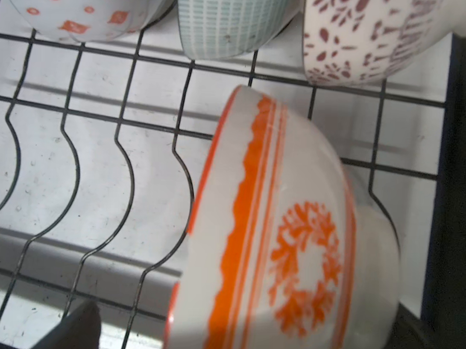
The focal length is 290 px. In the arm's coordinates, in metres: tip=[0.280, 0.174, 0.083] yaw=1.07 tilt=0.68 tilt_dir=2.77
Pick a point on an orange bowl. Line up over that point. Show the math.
Orange bowl: pixel (276, 252)
Where the gripper would land: (254, 272)
Error right in the image ~ 0.011 m
Error up in the image ~ 0.022 m
Image right, in the arm's axes = (cos(yaw), sin(yaw)) = (cos(1.07), sin(1.07)) = (0.480, 0.877)
Image up, in the arm's axes = (-sin(yaw), cos(yaw)) = (-0.877, 0.480)
Move = error right * image right + error up * image up = 0.011 * (0.480, 0.877) + 0.022 * (-0.877, 0.480) = (-0.014, 0.020) m
Target = tip + move = (0.280, 0.174) + (-0.014, 0.020) = (0.266, 0.194) m
Distance to move = sqrt((-0.014)**2 + 0.020**2) = 0.024 m
Lined up before moving (within 0.02 m)? 0.024 >= 0.02, so no
